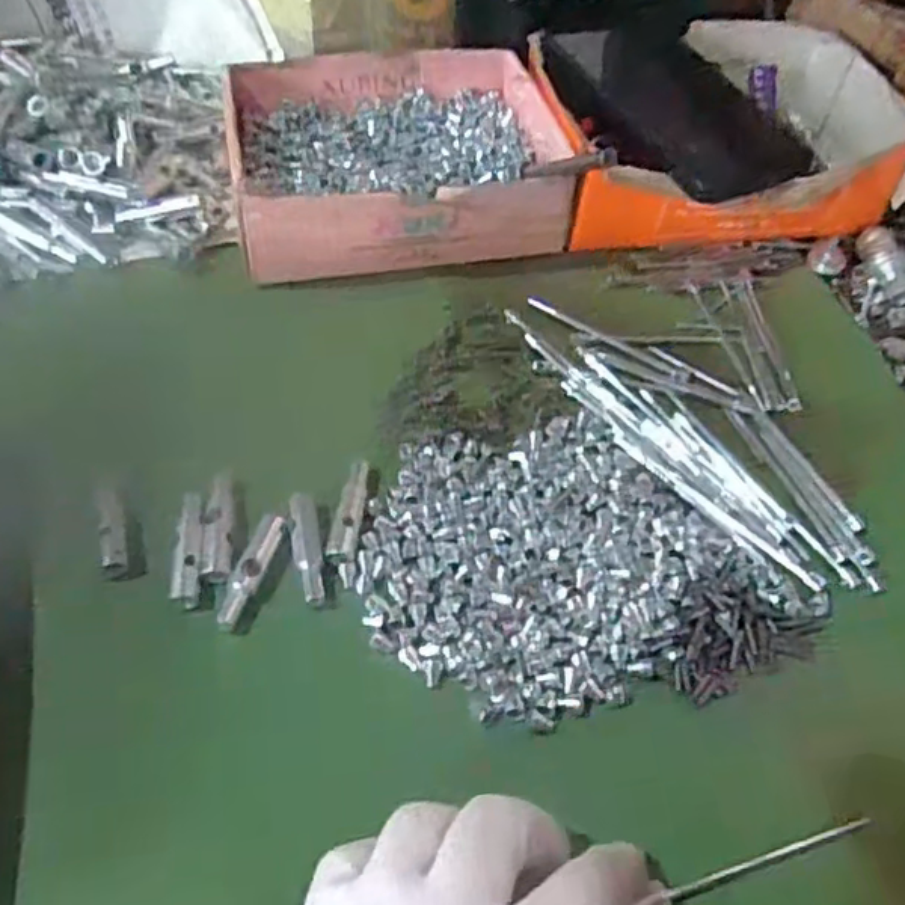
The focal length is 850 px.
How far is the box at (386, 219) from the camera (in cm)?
47.9
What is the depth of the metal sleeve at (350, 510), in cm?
36.1
